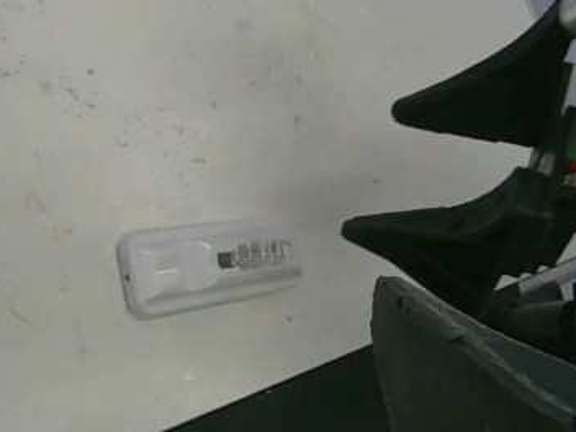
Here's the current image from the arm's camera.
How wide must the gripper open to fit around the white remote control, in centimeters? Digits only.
5.0

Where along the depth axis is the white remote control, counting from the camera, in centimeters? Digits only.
43.6

